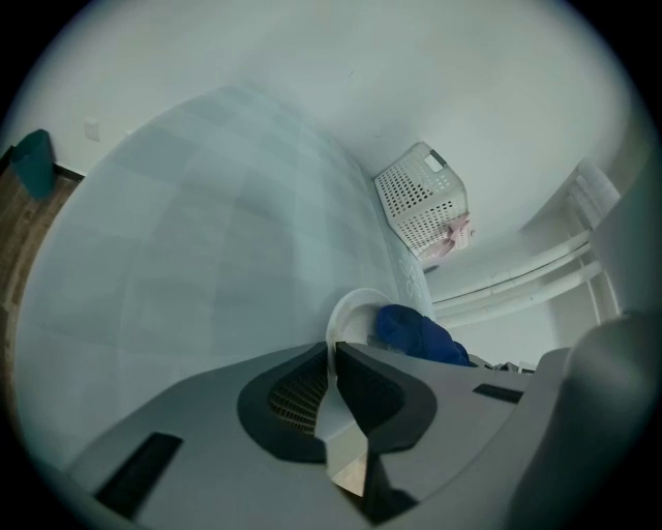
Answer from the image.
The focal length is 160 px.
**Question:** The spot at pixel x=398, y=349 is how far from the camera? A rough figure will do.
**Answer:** 15 centimetres.

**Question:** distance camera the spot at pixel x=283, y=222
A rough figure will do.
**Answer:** 14 centimetres.

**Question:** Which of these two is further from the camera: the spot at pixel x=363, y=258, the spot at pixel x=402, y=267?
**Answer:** The spot at pixel x=402, y=267.

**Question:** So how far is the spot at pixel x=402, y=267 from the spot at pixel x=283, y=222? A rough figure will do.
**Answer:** 33 centimetres.

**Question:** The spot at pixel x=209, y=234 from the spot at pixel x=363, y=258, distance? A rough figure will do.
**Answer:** 19 centimetres.

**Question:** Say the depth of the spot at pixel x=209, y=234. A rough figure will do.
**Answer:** 8 centimetres.

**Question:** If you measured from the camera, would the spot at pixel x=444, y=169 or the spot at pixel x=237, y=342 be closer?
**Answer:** The spot at pixel x=237, y=342.

